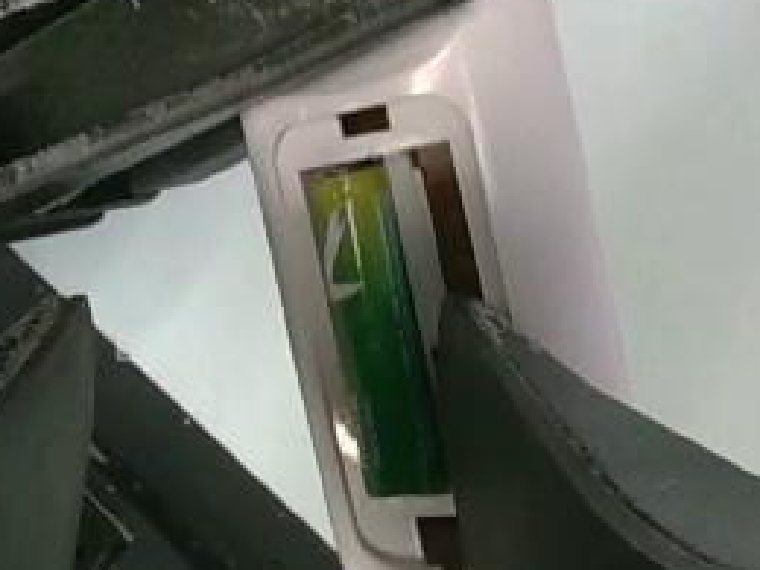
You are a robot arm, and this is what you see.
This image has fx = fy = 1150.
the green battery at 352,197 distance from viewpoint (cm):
15.0
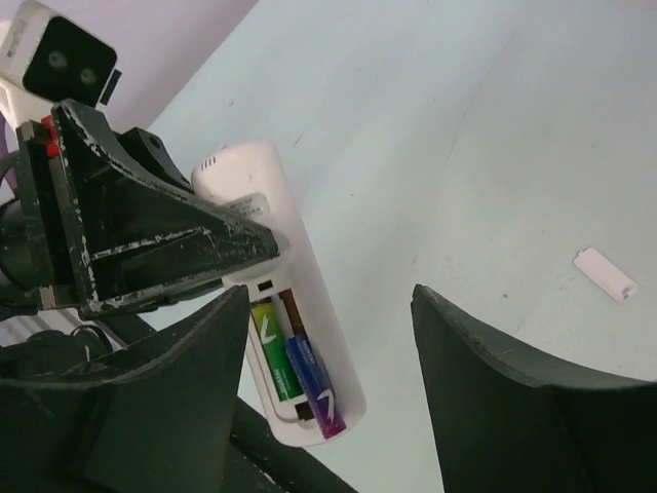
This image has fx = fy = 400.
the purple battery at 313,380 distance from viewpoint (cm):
17.5
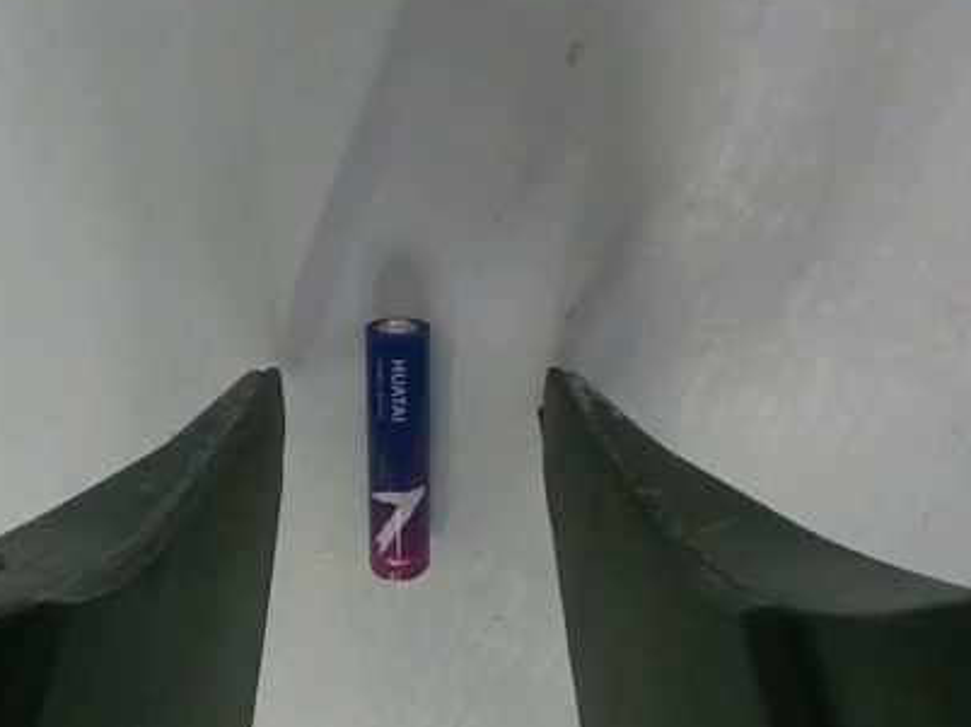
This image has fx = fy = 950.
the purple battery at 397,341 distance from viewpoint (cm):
14.6
